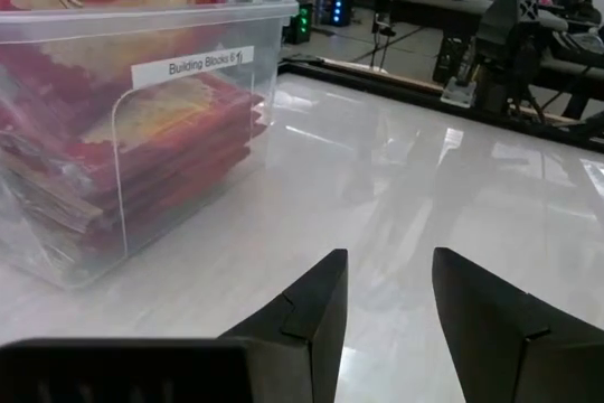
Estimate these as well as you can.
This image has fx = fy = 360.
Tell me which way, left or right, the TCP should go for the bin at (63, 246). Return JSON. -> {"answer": "left"}
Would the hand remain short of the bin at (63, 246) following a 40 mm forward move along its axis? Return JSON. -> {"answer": true}
